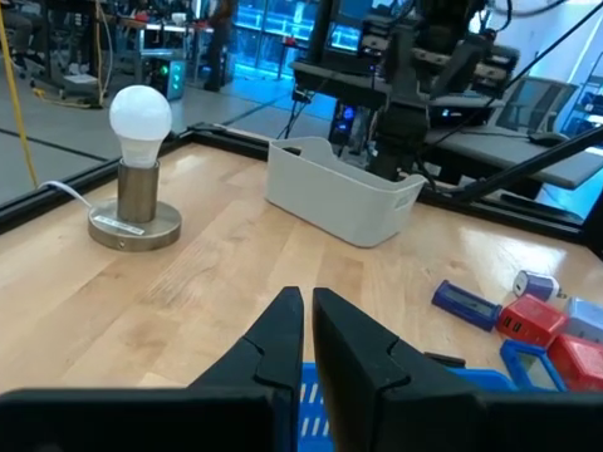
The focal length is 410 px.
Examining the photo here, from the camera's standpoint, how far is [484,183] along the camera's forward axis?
77.8 cm

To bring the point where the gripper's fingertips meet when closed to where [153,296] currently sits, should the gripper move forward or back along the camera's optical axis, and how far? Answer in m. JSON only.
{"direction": "forward", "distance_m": 0.234}

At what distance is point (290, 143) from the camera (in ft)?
2.086

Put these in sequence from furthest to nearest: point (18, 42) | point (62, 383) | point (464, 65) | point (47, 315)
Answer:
1. point (18, 42)
2. point (464, 65)
3. point (47, 315)
4. point (62, 383)

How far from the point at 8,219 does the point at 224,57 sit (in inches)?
161.52

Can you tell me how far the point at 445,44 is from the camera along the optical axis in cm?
48.9

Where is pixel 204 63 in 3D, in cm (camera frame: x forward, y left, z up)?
(412.0, 100.5, 167.0)

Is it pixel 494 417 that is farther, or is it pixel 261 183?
pixel 261 183

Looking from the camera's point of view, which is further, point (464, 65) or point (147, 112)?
point (464, 65)

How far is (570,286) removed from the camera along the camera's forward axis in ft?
1.879

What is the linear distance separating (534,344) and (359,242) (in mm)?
214

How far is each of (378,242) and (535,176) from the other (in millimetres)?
522

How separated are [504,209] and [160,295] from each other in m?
0.671

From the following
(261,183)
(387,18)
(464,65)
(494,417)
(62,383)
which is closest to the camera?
(494,417)

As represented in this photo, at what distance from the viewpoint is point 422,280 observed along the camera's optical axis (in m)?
0.488

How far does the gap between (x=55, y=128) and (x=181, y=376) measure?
3.628 meters

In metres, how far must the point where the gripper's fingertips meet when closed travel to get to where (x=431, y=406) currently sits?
0.064

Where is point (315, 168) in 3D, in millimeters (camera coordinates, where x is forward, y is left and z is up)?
(529, -17, 73)

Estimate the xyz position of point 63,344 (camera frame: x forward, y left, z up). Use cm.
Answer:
(27.3, 16.9, -8.4)

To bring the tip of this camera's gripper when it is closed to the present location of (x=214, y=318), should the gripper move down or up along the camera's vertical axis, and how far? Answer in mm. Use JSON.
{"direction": "down", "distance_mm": 58}

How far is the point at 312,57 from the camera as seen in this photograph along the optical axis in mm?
1199

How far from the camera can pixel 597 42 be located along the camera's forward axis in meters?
3.482

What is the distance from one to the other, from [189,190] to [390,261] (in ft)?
0.949

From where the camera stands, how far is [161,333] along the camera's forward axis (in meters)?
0.307

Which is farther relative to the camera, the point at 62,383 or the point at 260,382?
the point at 62,383

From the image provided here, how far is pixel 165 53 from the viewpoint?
3.857 meters

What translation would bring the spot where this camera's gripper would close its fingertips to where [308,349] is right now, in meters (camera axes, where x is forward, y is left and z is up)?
(0.223, -0.004, -0.081)
